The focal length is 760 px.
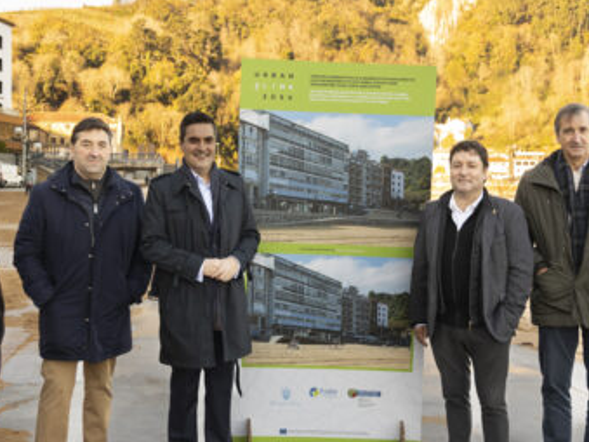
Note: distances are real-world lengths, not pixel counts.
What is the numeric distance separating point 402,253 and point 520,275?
2.31 ft

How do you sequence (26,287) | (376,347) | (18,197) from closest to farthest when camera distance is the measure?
(26,287)
(376,347)
(18,197)

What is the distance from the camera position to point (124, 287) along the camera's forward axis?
12.2ft

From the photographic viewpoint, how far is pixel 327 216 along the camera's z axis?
13.5ft

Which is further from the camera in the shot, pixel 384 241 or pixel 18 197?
pixel 18 197

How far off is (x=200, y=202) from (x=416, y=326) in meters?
1.29

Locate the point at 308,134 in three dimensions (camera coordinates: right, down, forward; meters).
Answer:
(0.08, -0.46, 4.07)

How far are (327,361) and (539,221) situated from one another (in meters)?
1.37

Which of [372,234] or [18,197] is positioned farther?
[18,197]

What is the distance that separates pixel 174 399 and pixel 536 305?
185 centimetres

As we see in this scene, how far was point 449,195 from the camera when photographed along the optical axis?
3838mm

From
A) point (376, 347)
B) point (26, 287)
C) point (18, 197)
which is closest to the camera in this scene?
point (26, 287)

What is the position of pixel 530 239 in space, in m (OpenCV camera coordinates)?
(1.18, 0.09, 3.80)

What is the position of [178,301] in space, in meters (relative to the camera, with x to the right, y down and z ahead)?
(-0.56, 0.39, 3.69)

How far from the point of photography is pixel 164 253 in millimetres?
3592

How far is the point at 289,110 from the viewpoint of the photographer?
4.08m

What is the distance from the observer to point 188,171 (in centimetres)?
372

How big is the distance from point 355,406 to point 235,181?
1.43 m

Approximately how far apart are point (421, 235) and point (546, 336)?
79 centimetres

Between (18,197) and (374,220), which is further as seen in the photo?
(18,197)

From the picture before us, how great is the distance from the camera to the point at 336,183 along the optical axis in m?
4.10

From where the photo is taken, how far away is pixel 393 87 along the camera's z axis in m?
4.08

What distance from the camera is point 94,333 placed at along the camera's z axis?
3626 millimetres
